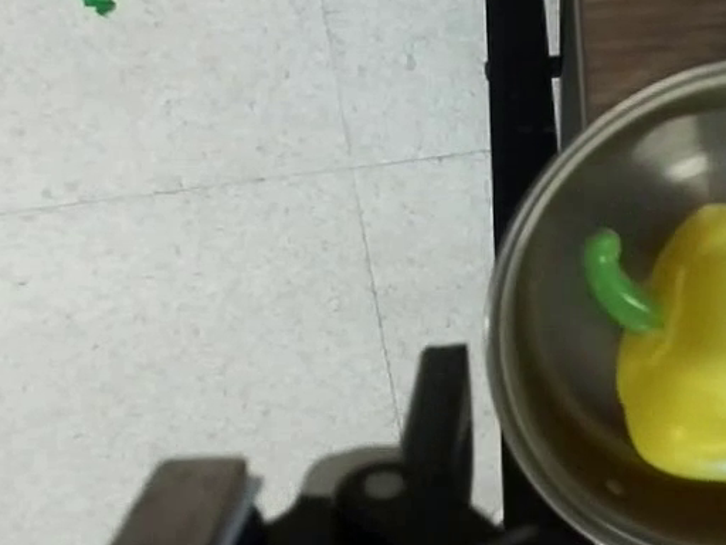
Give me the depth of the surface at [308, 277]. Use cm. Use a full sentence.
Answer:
The z-distance from the camera to the surface at [308, 277] is 92.4 cm.
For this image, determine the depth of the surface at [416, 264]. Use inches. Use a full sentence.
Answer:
From where the picture was taken, the surface at [416, 264] is about 35.8 in away.
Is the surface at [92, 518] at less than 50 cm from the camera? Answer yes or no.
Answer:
no
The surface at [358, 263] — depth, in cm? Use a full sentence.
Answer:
The range from the camera to the surface at [358, 263] is 91.5 cm.
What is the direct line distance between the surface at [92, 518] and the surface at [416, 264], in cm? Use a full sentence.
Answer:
A straight line from the surface at [92, 518] to the surface at [416, 264] would be 39.0 cm long.
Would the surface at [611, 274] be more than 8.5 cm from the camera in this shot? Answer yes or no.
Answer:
yes
